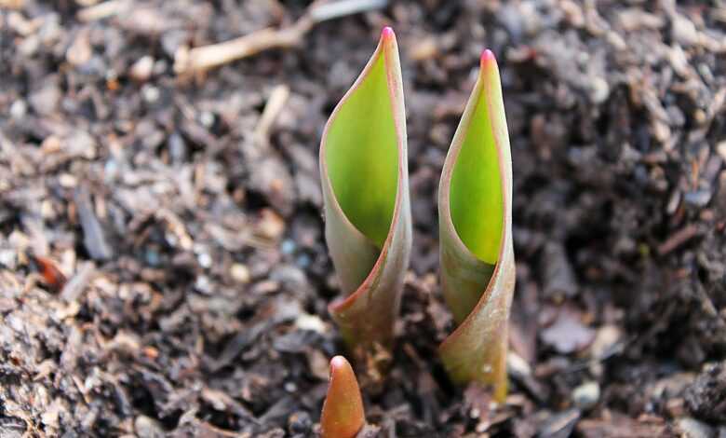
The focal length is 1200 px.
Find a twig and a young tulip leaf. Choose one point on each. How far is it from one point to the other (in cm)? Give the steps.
Twig: pixel (239, 47), depth ≈ 30.4 cm
Young tulip leaf: pixel (477, 238), depth ≈ 22.1 cm
Offset across the image ≈ 7.0 cm
Depth offset = 30.4 − 22.1 = 8.3 cm
Distance = √(offset across the image² + depth offset²) = √(7.0² + 8.3²) = 10.9 cm
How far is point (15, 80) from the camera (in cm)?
29.4
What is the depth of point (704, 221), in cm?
25.4
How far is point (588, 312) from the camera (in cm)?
27.5
